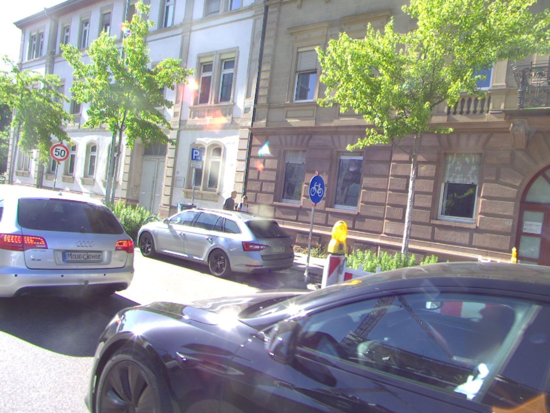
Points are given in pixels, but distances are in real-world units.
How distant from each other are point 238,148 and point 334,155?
4.48 metres

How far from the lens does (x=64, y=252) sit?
483 cm

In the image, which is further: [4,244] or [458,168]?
[458,168]

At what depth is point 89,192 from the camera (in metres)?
23.8

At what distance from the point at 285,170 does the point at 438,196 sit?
593 cm

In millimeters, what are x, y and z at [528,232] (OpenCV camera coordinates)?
(6886, 678, 10232)

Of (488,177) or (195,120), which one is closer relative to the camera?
(488,177)

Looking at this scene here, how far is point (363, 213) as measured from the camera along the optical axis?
41.3 feet

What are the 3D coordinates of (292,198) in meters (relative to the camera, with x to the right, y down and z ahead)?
(0.66, -0.27, 14.73)

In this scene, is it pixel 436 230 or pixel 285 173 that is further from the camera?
pixel 285 173

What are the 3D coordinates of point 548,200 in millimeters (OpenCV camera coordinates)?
(7297, -152, 10010)

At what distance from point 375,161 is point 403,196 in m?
1.55

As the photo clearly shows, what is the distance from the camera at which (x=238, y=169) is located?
53.5 ft

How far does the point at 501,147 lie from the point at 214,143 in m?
11.3

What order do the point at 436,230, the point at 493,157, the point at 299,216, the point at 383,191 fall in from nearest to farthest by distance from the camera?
the point at 493,157 → the point at 436,230 → the point at 383,191 → the point at 299,216

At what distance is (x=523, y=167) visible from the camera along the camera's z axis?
977 cm

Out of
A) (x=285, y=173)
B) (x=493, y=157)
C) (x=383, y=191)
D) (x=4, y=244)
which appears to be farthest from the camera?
(x=285, y=173)

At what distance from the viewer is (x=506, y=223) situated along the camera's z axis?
9908 millimetres

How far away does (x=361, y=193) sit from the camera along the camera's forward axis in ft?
41.9

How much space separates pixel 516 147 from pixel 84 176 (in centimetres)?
2257

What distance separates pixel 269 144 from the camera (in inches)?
603

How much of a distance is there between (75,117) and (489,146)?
2349 cm

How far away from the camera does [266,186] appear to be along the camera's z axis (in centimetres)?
1526
